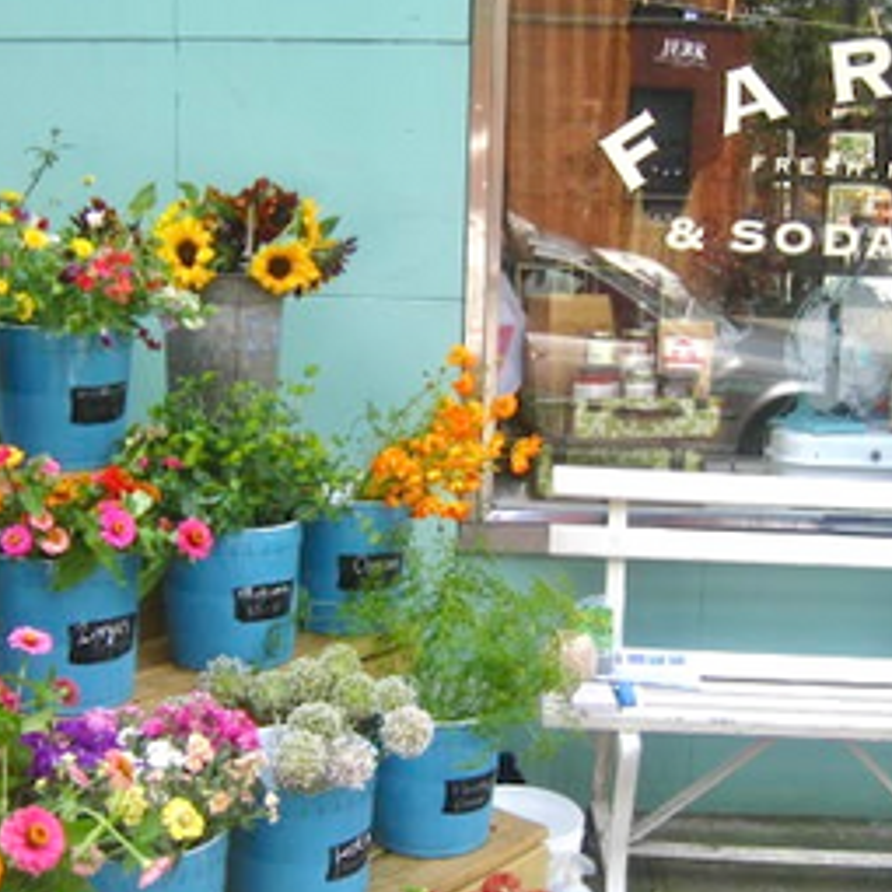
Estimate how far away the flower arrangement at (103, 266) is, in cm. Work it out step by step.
Endpoints: (3, 316), (202, 316)
Actual size: about 35.9 cm
Apparent size = 202 - 3 = 199 px
Focal length: about 1420 px
Depth = focal length * actual size / apparent size = 1420 * 35.9 / 199 = 256.2 cm
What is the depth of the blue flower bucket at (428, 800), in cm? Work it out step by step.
Endpoints: (438, 724), (438, 859)
Actual size: about 24.6 cm
Apparent size = 859 - 724 = 135 px
Depth = focal length * actual size / apparent size = 1420 * 24.6 / 135 = 258.8 cm
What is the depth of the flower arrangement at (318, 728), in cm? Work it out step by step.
Endpoints: (199, 675), (435, 732)
Actual size: about 40.8 cm
Apparent size = sqrt((435 - 199)^2 + (732 - 675)^2) = 243 px
Depth = focal length * actual size / apparent size = 1420 * 40.8 / 243 = 238.4 cm
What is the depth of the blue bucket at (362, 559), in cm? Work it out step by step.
Endpoints: (351, 500), (351, 633)
Actual size: about 26.8 cm
Apparent size = 633 - 500 = 133 px
Depth = focal length * actual size / apparent size = 1420 * 26.8 / 133 = 286.1 cm
